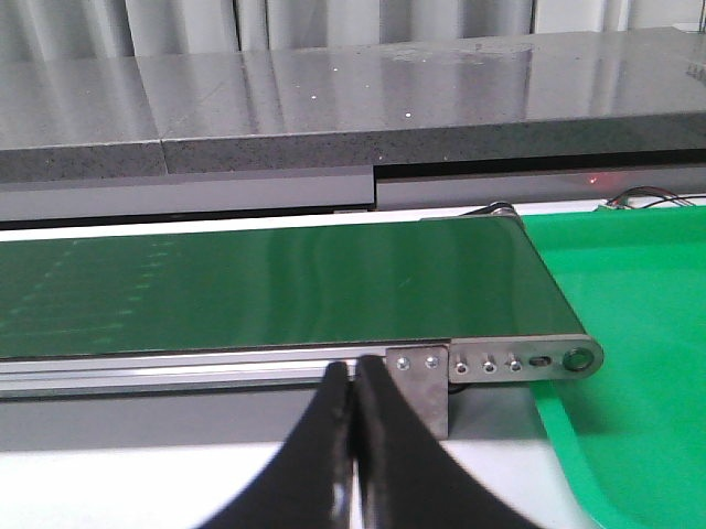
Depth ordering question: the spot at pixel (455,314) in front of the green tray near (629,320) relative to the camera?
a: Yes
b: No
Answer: a
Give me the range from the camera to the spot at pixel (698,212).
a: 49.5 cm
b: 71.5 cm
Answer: a
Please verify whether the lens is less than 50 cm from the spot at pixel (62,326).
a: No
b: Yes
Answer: b
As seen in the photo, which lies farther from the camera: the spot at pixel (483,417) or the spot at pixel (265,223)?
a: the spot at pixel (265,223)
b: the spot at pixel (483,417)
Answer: a
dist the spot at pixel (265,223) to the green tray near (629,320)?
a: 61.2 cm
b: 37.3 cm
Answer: b
